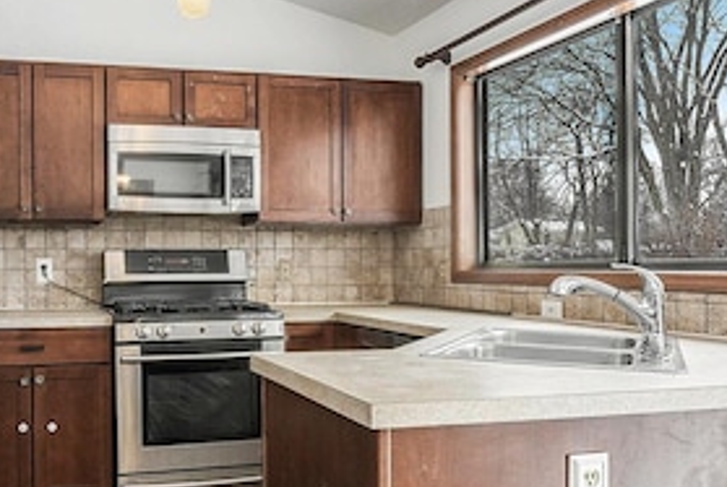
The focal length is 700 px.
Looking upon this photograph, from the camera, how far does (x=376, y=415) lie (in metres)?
1.16

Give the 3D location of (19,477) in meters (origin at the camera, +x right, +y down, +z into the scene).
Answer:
(-1.55, 1.07, 2.85)

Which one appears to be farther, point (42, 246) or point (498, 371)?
point (42, 246)

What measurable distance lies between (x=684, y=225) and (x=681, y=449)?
4.94 feet

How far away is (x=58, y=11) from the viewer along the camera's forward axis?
3.63 meters

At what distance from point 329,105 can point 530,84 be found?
1035 millimetres

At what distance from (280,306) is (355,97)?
4.17 ft

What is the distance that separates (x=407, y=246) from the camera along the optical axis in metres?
4.39

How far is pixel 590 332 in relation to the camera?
2.48 meters

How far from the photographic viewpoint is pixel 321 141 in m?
3.99

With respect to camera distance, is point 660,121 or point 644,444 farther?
point 660,121

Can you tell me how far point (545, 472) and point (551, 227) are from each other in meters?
2.25

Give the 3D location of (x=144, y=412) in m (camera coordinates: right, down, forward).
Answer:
(-1.01, 0.78, 3.05)

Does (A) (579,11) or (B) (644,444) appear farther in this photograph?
(A) (579,11)

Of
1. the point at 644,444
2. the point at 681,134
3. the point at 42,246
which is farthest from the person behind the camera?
the point at 42,246

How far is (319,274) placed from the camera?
4.31 m

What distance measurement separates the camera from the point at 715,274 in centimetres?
259

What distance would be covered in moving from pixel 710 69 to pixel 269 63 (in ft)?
7.43

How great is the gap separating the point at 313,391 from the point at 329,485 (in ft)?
0.59

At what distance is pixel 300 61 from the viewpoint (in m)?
4.26

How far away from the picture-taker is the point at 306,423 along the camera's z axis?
1.45 meters

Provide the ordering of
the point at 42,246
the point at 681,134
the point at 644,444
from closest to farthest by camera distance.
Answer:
the point at 644,444, the point at 681,134, the point at 42,246

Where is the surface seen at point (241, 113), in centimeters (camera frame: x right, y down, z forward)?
(-69, -71, 377)
